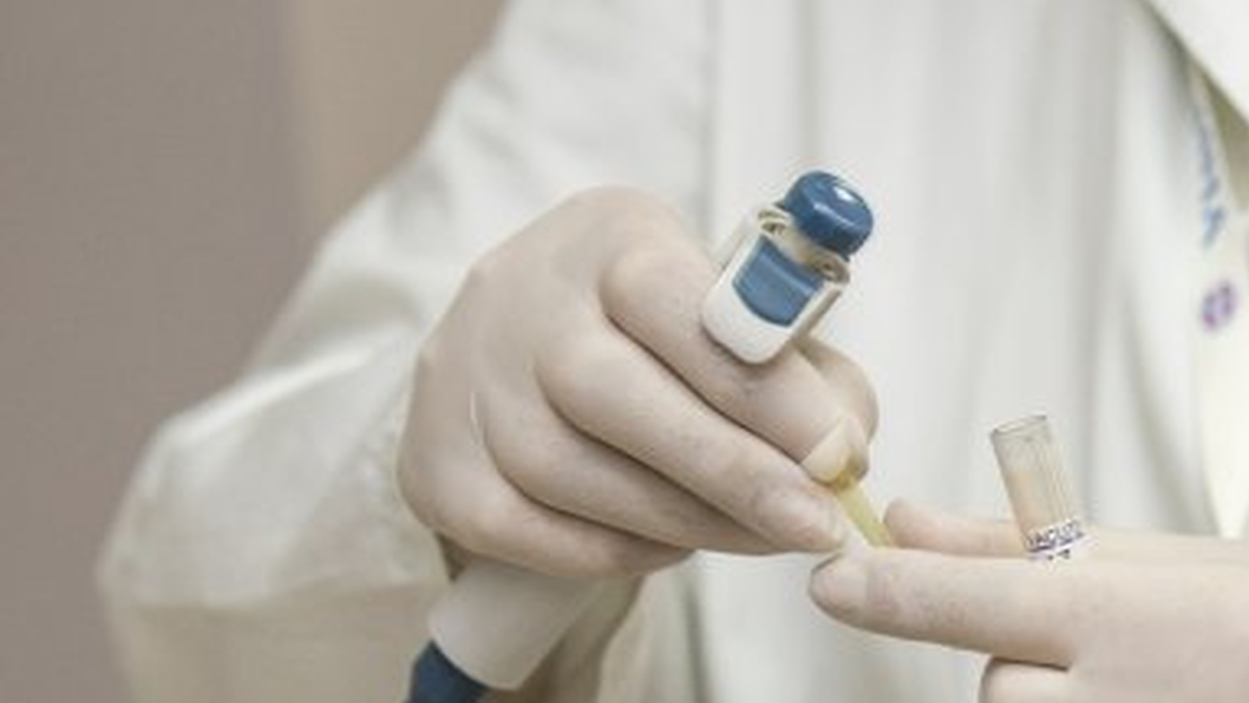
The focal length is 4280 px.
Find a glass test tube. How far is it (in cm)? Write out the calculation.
Pixel: (1038, 488)
Edge pixels: (1015, 423), (1064, 560)
Size in the image = √((1064 - 1015)² + (560 - 423)²) = 145 px
Actual size ≈ 3.2 cm
Depth = focal length × actual size / size in the image = 4280 × 3.2 / 145 = 94.5 cm
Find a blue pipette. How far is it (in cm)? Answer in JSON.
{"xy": [547, 609], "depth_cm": 105.0}
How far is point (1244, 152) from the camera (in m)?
1.12
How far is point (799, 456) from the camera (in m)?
0.96
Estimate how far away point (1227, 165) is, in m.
1.11
